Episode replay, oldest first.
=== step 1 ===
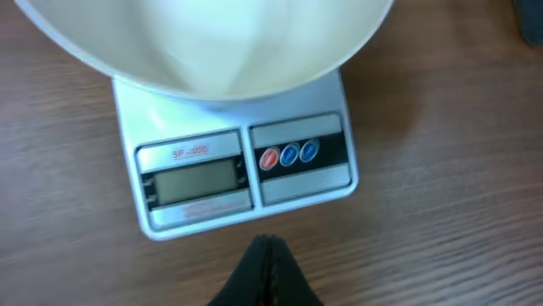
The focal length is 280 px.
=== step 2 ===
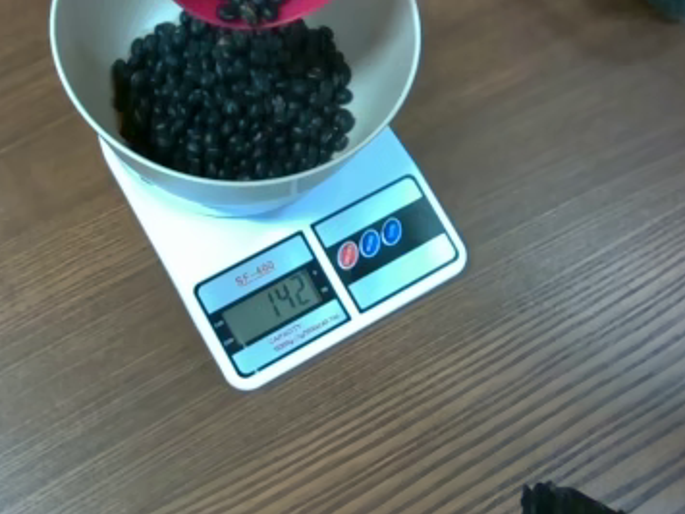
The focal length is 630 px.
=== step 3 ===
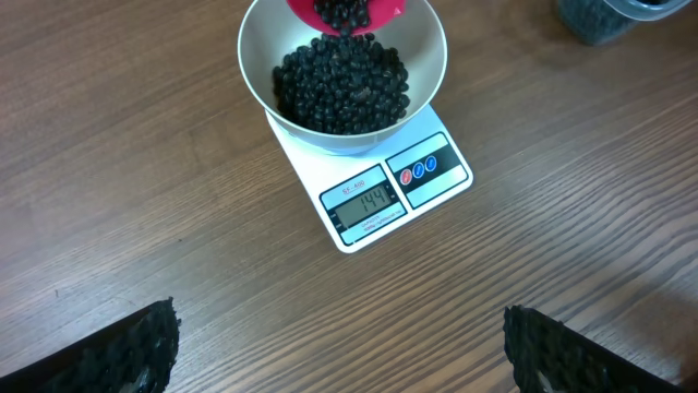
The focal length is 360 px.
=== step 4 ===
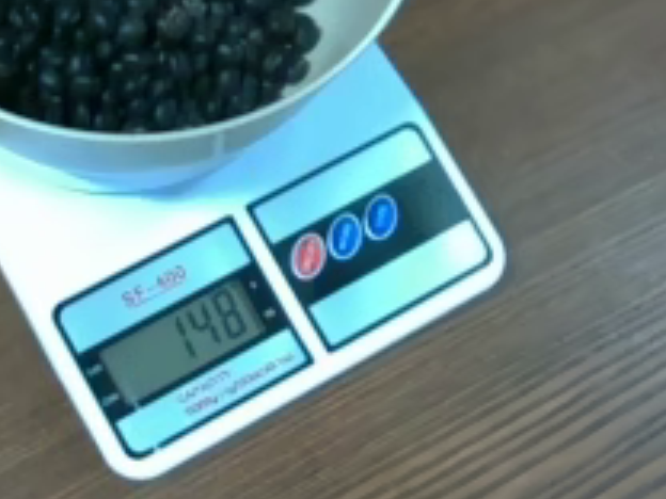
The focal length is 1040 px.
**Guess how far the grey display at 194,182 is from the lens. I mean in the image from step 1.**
17.8 cm.

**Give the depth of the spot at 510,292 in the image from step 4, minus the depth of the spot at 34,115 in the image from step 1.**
19.5 cm.

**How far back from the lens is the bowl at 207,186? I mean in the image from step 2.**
25.8 cm.

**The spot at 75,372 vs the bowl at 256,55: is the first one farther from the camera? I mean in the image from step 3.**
Nope.

